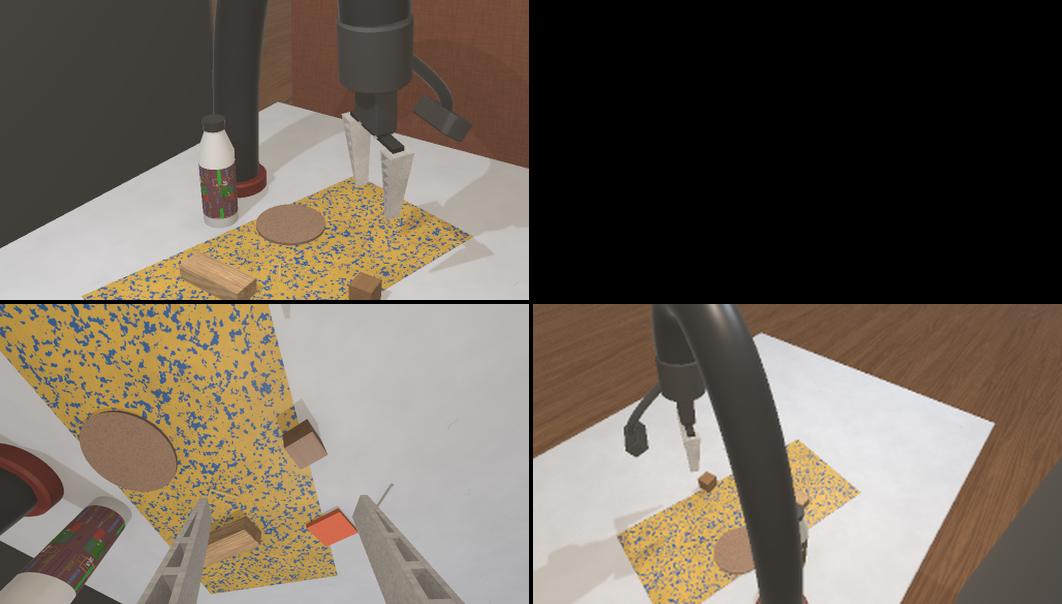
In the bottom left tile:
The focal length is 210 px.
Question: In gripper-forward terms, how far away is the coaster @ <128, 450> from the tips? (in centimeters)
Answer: For the fingertips to be even with the coaster @ <128, 450>, the arm must advance 11.5cm.

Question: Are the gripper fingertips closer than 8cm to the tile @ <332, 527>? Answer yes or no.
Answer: No.

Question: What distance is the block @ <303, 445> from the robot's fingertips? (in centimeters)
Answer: The distance from the fingertips to the block @ <303, 445> is 9.3cm.

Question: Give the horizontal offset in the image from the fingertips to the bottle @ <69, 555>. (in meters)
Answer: The off-center distance of the bottle @ <69, 555> from the gripper centerline is 0.187m to the left.

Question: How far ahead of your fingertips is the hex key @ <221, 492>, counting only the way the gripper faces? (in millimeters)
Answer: Along the gripper's pointing direction, the hex key @ <221, 492> lies ahead of the fingertips by 108mm.

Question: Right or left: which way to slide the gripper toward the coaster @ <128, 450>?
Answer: Relative to the end effector, the coaster @ <128, 450> falls on the left.

